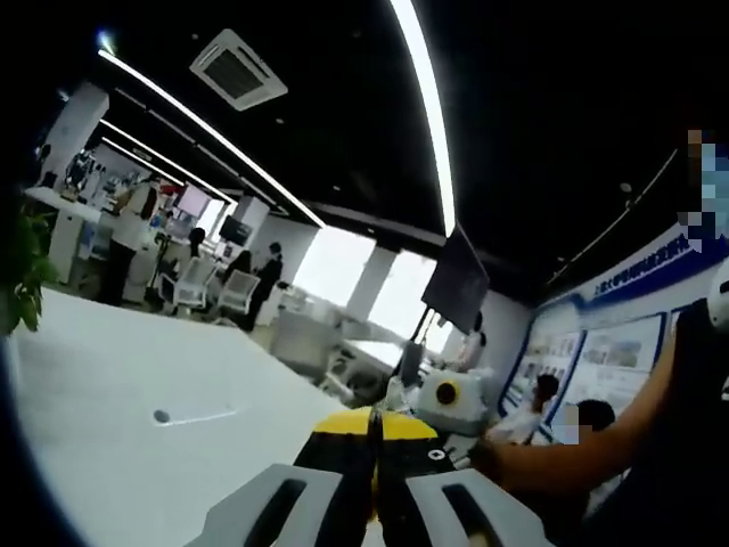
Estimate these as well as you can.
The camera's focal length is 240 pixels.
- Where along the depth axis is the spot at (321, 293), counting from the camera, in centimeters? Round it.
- 542 cm
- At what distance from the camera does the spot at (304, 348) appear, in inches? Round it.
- 61 in
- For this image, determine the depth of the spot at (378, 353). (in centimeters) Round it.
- 250 cm
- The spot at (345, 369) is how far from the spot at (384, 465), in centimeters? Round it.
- 242 cm
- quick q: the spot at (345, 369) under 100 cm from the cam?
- no
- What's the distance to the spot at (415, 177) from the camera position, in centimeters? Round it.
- 279 cm
